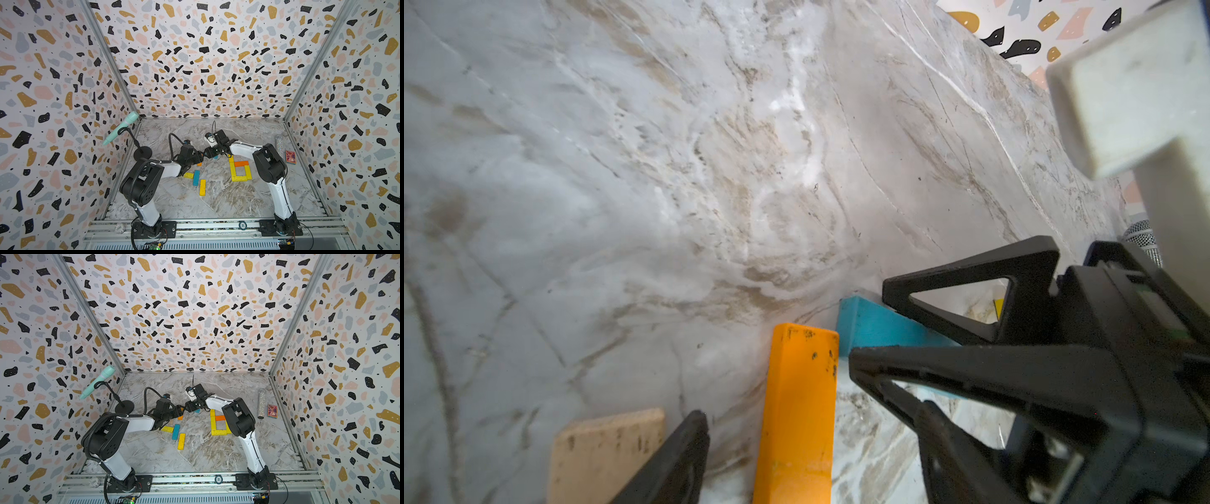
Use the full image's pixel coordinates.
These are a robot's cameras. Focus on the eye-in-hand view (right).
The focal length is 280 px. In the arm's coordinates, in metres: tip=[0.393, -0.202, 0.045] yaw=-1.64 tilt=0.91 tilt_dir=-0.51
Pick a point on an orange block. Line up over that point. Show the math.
Orange block: pixel (797, 415)
Spot straight below the gripper: (779, 414)
Offset right in the image ~ 0.008 m
Offset up in the image ~ 0.000 m
Image right, in the arm's axes = (cos(yaw), sin(yaw)) = (cos(-1.64), sin(-1.64)) = (-0.069, -0.998)
Image up, in the arm's axes = (-sin(yaw), cos(yaw)) = (0.998, -0.069)
Move = offset right * image right + offset up * image up = 0.008 * (-0.069, -0.998) + 0.000 * (0.998, -0.069) = (-0.001, -0.008) m
Goal = tip + move = (0.393, -0.202) + (-0.001, -0.008) = (0.392, -0.210) m
Distance to move = sqrt((-0.001)**2 + (-0.008)**2) = 0.008 m
Lined up before the move (within 0.02 m)? 0.008 < 0.02, so yes
